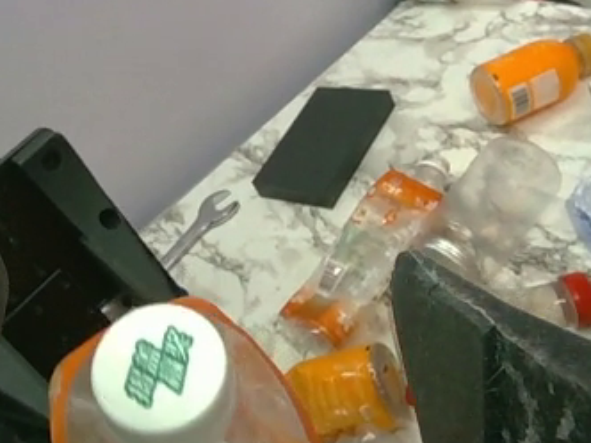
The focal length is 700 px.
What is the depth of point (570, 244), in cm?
57.3
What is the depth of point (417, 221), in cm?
60.3
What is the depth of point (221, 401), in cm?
14.8
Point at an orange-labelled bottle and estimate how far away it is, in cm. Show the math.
Pixel: (540, 73)
Edges: (524, 45), (550, 103)
Span in the image = sqrt((550 - 524)^2 + (103 - 45)^2) = 64 px
Real span: about 6.2 cm
Distance from the camera = focal length * real span / span in the image = 700 * 6.2 / 64 = 67.8 cm
